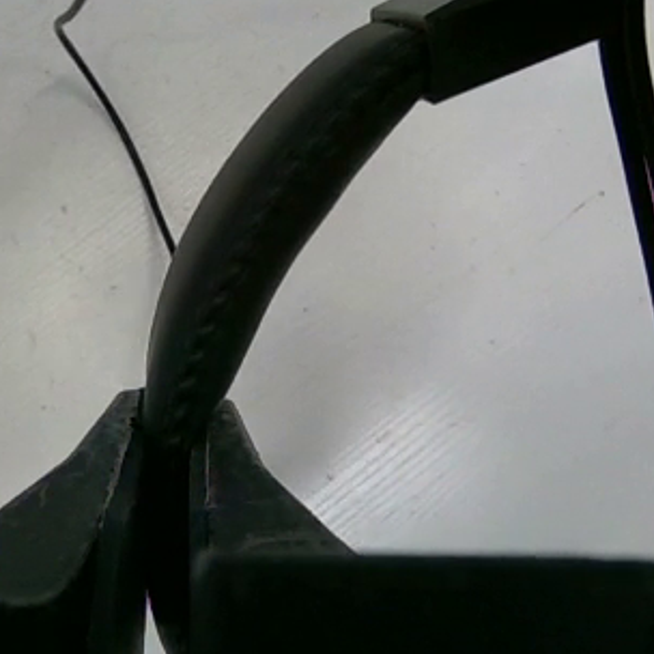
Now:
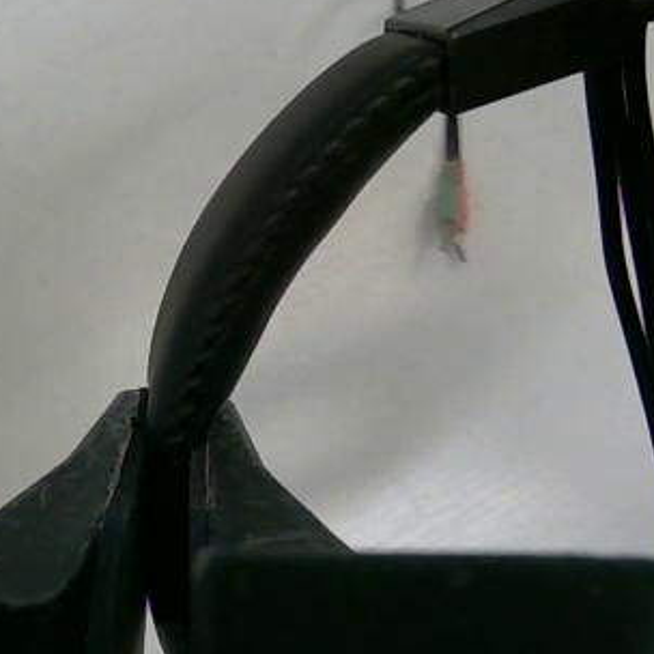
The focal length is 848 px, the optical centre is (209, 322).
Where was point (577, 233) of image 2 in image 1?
hidden
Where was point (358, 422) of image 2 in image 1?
hidden
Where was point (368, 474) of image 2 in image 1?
hidden
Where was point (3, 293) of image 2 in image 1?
out of view
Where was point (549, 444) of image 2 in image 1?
[383, 312]
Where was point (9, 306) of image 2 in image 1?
out of view
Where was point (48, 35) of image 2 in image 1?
out of view
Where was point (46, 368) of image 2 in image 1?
out of view
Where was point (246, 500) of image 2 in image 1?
on the gripper
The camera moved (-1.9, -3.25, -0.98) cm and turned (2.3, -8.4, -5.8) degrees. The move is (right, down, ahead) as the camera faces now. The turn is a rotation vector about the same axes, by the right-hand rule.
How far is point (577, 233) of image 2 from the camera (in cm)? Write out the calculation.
In image 1: hidden, so can't triangulate
Estimated depth ≈ 37.6 cm
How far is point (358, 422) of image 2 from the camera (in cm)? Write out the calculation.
In image 1: hidden, so can't triangulate
Estimated depth ≈ 36.4 cm
